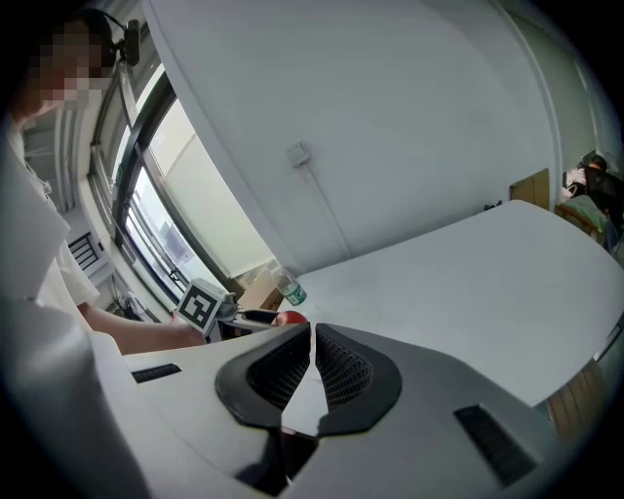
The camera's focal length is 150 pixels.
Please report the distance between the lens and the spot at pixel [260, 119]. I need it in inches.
18.4 in, roughly.
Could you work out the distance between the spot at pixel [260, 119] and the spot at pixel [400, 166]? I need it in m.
About 0.596 m.
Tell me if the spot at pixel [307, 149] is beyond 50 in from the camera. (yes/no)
no
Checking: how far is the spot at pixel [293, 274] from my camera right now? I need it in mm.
Around 809 mm.
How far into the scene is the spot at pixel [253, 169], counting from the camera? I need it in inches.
22.7 in from the camera.
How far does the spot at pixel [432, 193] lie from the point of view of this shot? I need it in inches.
It's about 20.2 in away.
